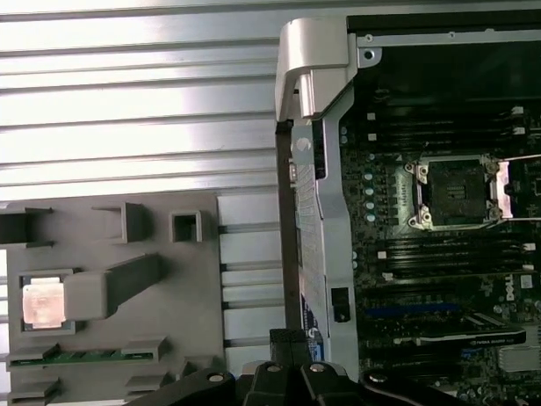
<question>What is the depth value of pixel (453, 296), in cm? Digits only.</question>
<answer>35</answer>
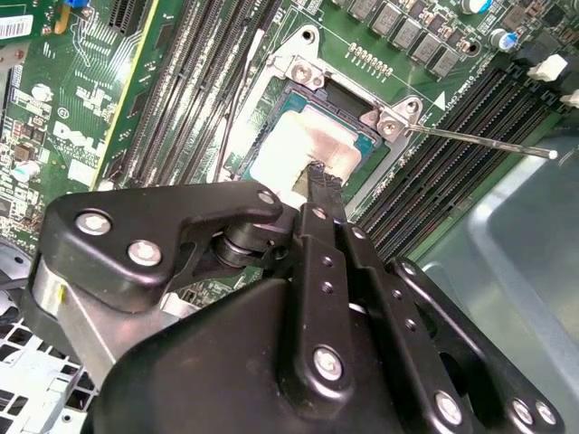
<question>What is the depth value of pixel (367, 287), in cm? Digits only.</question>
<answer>10</answer>
